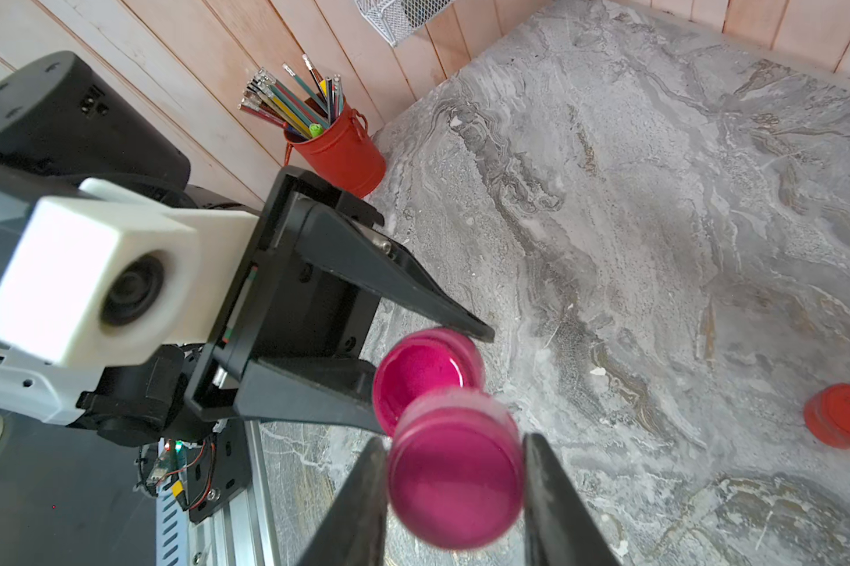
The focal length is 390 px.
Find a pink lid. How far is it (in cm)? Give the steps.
Location: (455, 458)
Edge pixels: (387, 468), (522, 468)
Apparent size = 522 - 387 = 135 px
True size ≈ 2.9 cm
Depth = focal length × true size / apparent size = 390 × 2.9 / 135 = 8.4 cm
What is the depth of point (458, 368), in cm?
12.8
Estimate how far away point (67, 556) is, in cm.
44.2
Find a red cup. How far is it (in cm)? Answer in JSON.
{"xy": [843, 412], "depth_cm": 25.1}
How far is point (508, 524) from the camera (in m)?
0.083
